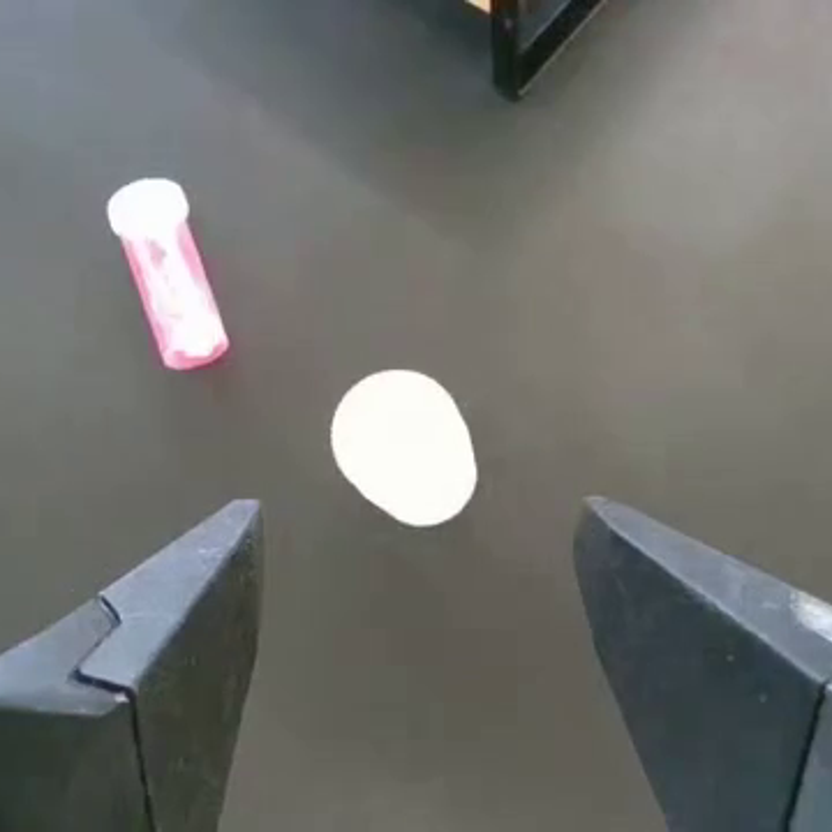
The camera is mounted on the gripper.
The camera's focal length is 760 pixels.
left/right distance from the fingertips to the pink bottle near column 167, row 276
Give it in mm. It comes to 79 mm left.
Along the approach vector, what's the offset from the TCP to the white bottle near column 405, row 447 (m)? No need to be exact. 0.07 m forward.
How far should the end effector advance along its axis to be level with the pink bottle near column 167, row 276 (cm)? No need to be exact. 16 cm ahead.
